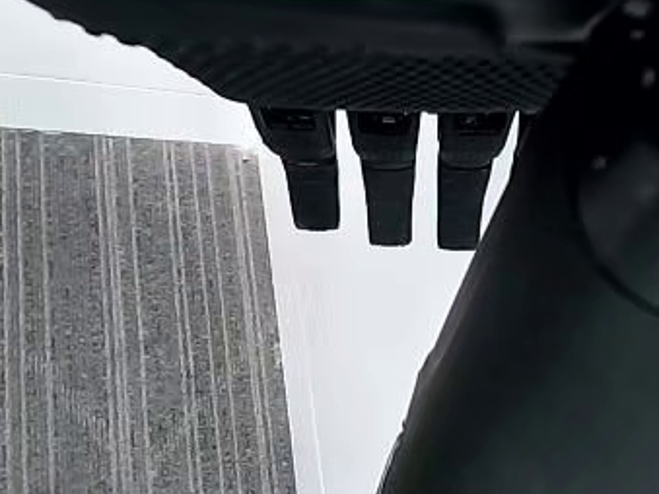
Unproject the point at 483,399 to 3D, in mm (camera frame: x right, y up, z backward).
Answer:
(16, -16, -59)

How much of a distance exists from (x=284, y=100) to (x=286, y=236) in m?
0.549

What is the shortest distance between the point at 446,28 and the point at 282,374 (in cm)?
62.1

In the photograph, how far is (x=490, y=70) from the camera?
0.218 ft

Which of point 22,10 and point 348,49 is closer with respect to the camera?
point 348,49

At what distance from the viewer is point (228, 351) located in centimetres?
64.3

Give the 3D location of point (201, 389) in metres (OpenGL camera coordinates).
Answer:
(-0.130, -0.148, -0.623)

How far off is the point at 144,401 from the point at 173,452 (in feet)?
0.190

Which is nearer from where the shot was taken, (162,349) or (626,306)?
(626,306)

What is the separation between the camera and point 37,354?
0.594 m

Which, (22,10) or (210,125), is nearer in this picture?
(22,10)

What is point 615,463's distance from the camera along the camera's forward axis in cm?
5.4

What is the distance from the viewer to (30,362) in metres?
0.590

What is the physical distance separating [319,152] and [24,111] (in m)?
0.597

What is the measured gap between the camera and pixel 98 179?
2.185 feet

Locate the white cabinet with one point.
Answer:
(360, 331)

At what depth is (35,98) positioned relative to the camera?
622 millimetres

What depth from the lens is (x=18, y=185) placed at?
64.1 cm
